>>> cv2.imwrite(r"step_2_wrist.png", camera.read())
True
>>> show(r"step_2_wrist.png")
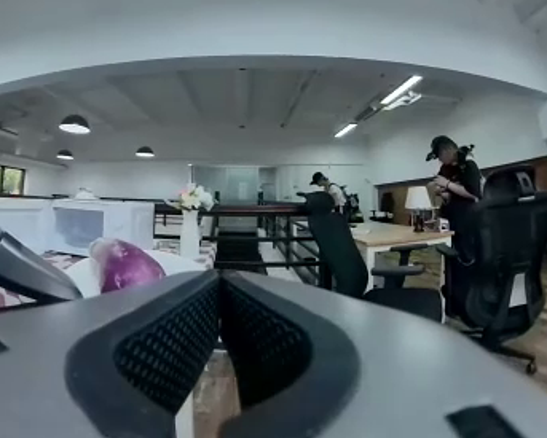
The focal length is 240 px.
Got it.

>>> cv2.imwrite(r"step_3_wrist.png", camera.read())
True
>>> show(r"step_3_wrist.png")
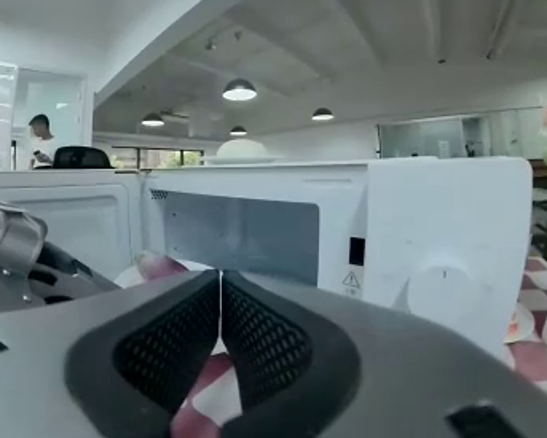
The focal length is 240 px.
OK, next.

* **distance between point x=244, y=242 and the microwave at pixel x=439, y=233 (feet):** 1.6
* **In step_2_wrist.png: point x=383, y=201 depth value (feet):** 19.5
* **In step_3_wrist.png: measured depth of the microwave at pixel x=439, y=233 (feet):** 0.4
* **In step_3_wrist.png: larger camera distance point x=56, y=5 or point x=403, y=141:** point x=403, y=141
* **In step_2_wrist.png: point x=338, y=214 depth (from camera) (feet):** 5.4
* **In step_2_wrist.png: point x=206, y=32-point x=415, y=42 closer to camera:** point x=206, y=32
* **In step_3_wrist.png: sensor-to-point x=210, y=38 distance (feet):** 9.3
